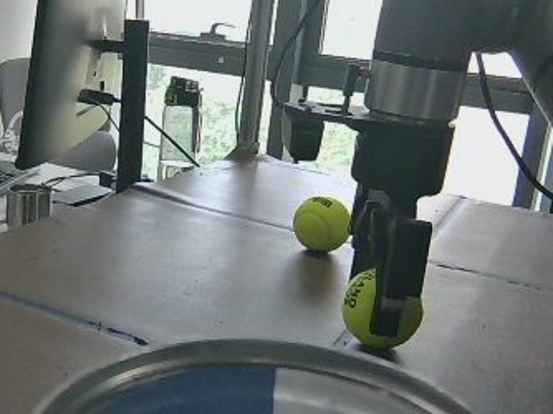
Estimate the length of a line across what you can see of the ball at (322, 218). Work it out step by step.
Physical size ≈ 6.2 cm
Endpoints: (322, 196), (322, 250)
Size in the image = 250 - 196 = 54 px
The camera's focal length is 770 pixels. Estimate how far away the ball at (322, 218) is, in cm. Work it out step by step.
Distance = focal length * physical size / size in the image = 770 * 6.2 / 54 = 88.4 cm
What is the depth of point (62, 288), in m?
0.720
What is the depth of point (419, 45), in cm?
56.5
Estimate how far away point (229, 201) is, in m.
1.087
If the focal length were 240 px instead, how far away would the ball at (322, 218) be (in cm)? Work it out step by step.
Distance = focal length * physical size / size in the image = 240 * 6.2 / 54 = 27.6 cm
